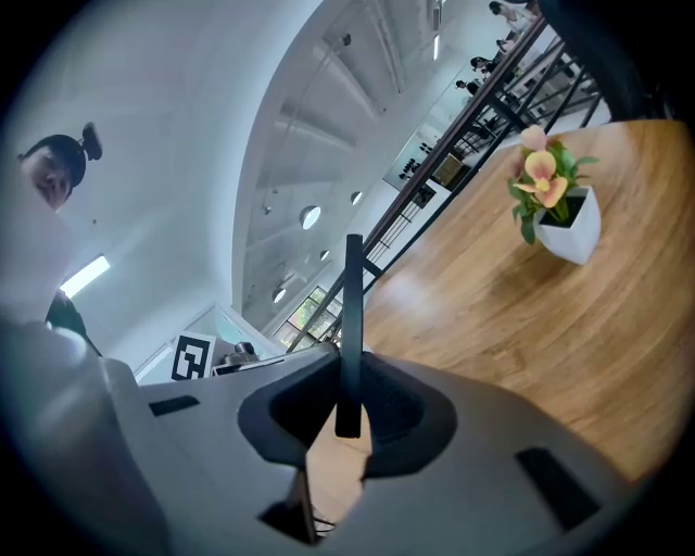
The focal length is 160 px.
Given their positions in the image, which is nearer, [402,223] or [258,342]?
[258,342]

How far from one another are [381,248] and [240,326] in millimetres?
5276

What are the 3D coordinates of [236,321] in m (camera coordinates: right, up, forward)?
(-1.722, -0.734, 2.136)

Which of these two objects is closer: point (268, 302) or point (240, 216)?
point (240, 216)

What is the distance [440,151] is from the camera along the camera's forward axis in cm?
64.5

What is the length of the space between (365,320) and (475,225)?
1.813 ft

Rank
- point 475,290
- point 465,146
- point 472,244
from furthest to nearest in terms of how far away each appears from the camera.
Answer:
point 465,146 → point 472,244 → point 475,290

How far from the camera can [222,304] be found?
216.4cm

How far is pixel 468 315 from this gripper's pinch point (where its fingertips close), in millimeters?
241

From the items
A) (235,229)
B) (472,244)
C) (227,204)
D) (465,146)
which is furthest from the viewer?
(465,146)

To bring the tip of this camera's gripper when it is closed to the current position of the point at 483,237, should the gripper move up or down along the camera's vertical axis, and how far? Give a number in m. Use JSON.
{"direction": "up", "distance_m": 0.137}

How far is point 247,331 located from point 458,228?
8.892 ft

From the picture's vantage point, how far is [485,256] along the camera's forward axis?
27.3cm

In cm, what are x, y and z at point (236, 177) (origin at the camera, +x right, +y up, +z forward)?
(-95.2, 80.3, 109.1)

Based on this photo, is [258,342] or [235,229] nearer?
[235,229]

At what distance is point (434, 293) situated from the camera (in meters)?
0.370

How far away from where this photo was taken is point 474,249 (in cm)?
32.5

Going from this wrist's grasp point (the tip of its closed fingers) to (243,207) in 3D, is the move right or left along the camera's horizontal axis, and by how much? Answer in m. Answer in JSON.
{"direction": "left", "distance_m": 1.007}

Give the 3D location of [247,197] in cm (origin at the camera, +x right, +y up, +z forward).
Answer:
(-95.4, 70.9, 129.1)

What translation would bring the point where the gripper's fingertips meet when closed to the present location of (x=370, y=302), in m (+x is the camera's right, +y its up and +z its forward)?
(0.114, -0.096, 0.724)

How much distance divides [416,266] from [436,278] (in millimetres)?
191

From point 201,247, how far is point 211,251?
30.7 centimetres

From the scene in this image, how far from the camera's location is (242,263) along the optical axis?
188.6cm

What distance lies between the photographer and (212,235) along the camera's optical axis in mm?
1617

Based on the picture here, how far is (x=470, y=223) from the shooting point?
404mm

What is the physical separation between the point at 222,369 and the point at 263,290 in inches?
207.40

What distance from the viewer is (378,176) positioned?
5.198 m
